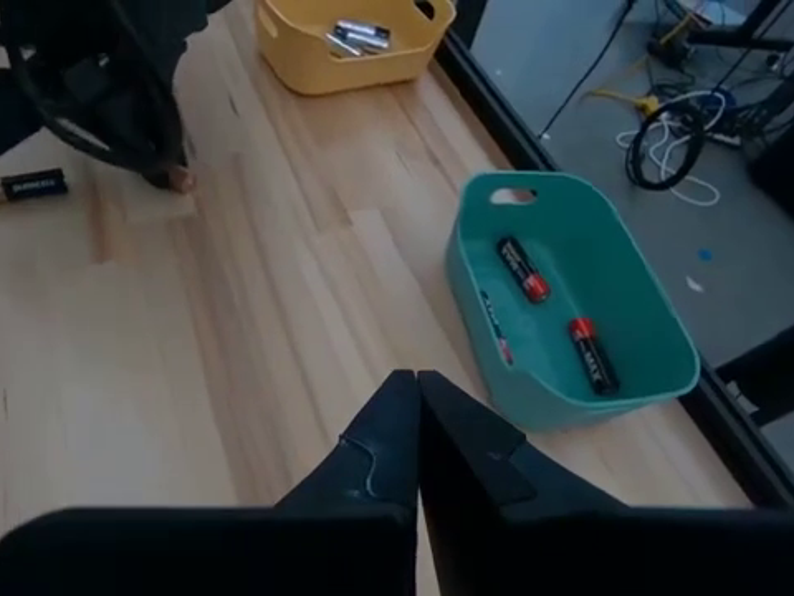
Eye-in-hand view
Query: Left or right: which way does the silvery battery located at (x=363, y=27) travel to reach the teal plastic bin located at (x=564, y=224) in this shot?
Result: right
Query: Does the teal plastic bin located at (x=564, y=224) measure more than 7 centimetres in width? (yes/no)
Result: yes
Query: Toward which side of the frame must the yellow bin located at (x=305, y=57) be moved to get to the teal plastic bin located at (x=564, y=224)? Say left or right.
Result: right
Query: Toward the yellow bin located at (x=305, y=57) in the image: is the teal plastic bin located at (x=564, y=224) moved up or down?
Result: up
